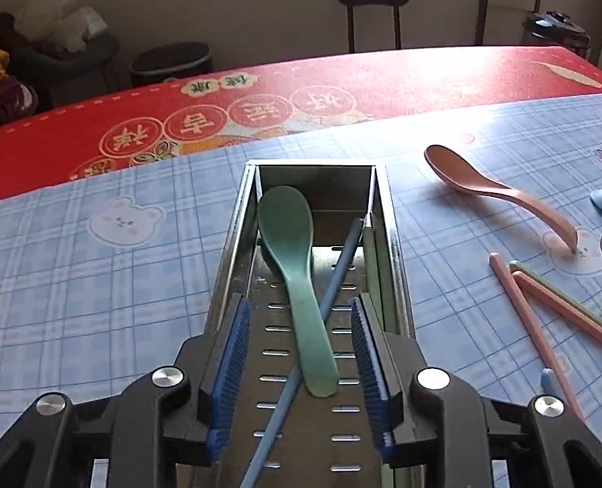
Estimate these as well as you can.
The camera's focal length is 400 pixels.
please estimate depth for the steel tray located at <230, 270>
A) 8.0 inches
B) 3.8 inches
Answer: A) 8.0 inches
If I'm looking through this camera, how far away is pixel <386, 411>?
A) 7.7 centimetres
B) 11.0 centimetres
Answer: A) 7.7 centimetres
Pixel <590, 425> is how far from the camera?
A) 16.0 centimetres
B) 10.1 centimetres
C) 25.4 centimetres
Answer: A) 16.0 centimetres
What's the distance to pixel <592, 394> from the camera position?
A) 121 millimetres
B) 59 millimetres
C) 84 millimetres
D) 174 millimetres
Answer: D) 174 millimetres
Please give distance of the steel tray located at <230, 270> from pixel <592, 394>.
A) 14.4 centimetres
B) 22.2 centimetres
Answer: B) 22.2 centimetres
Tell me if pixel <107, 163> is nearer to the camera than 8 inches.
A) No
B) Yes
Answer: A) No
